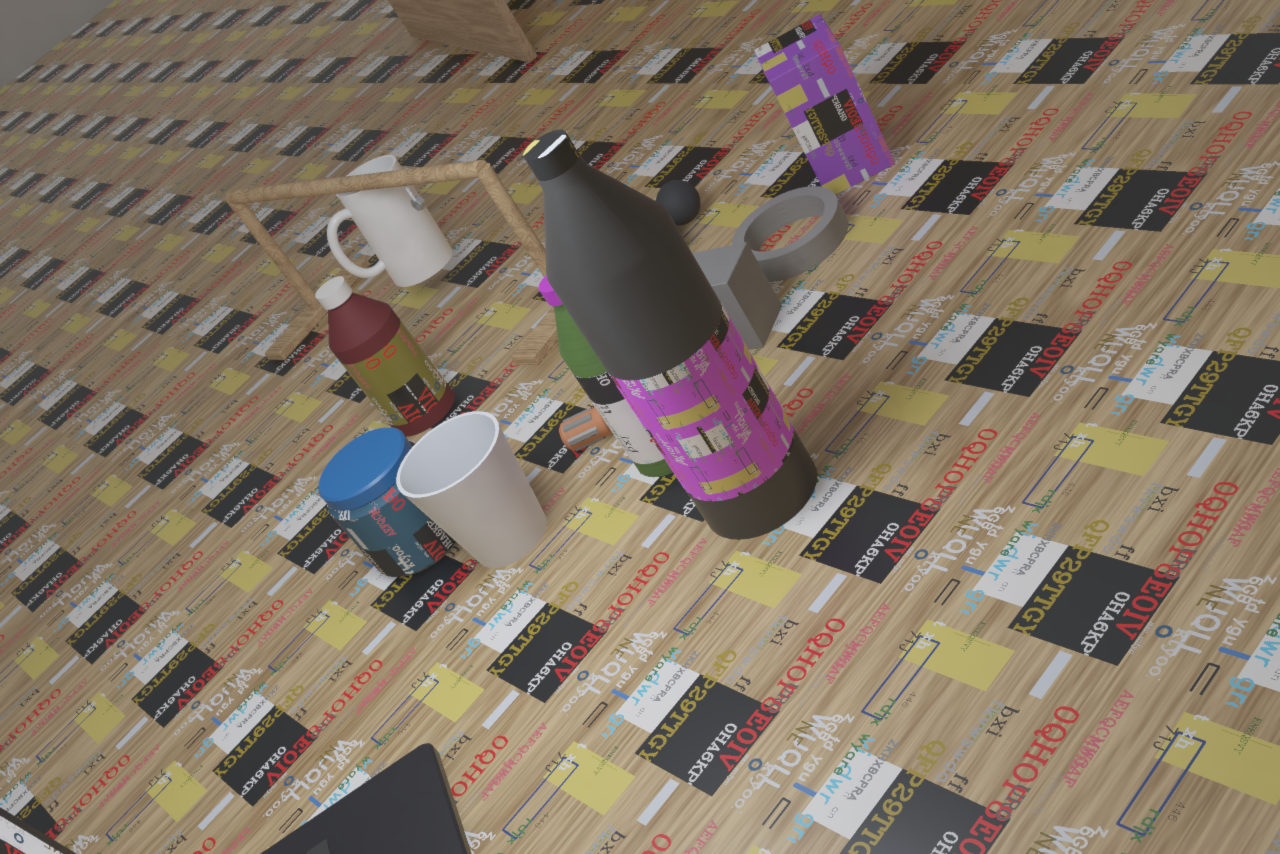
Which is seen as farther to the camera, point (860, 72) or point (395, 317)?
point (860, 72)

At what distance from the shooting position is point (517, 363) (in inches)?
54.25

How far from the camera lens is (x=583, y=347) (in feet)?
3.533

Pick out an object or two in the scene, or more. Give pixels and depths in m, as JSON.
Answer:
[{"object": "box", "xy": [824, 105], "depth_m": 1.280}, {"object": "ball", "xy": [680, 201], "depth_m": 1.395}]

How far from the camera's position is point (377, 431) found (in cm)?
121.3

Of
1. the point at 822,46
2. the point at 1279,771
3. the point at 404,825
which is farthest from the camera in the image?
the point at 822,46

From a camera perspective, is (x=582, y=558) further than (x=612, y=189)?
Yes

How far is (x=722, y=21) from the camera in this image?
1.746m

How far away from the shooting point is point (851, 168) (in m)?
1.316

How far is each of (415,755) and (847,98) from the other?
656mm

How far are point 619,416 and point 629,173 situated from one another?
0.523 m

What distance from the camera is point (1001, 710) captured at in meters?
0.831

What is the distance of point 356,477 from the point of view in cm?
117.5

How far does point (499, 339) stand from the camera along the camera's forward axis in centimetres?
143.7

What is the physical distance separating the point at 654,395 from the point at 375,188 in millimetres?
568

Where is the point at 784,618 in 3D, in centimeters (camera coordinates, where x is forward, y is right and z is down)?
(96.7, 9.4, 12.4)

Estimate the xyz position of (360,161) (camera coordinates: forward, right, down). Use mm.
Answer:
(1995, -373, -354)

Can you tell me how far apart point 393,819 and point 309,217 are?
111.4 cm
